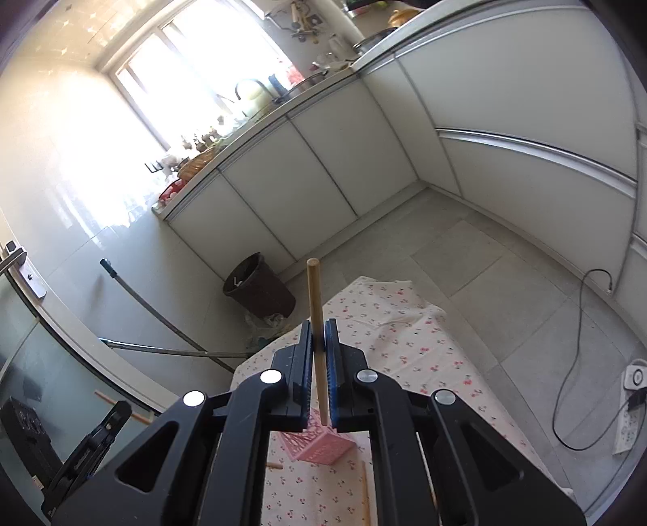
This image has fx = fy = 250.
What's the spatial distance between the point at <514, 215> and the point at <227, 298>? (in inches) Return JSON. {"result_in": 53.2}
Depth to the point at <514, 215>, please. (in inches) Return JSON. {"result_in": 24.1}
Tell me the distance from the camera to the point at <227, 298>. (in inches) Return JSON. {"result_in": 50.3}
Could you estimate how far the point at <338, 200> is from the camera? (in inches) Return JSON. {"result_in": 48.2}
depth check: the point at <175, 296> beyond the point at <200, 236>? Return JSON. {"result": false}
